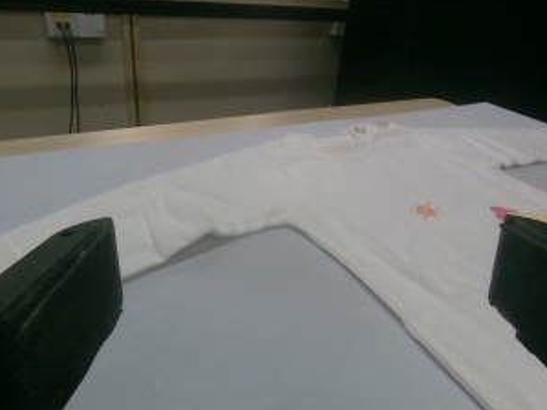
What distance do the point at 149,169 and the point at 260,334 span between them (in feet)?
0.700

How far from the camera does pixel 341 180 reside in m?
0.378

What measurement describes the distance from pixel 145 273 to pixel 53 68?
4.199 ft

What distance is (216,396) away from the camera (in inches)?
7.18

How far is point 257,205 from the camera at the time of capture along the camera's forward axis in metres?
0.324

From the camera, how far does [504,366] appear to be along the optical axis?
0.209m

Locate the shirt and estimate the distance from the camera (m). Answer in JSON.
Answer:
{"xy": [353, 180], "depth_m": 0.382}

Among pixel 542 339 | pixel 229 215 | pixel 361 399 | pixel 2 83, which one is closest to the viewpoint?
pixel 542 339

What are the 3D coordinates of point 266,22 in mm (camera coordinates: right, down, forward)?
(-31, -737, 1607)

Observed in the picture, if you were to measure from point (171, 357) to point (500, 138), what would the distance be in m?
0.514

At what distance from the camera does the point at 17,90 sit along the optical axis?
1.227 metres

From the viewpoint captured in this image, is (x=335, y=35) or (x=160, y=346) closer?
(x=160, y=346)

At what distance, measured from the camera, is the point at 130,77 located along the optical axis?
141.6 centimetres

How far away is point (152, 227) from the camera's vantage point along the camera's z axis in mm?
288

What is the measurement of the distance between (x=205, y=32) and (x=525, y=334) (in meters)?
1.600

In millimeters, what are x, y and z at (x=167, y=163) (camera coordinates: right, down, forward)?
(-102, -39, 380)

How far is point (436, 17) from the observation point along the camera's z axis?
1.146m

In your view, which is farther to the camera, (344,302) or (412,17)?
(412,17)
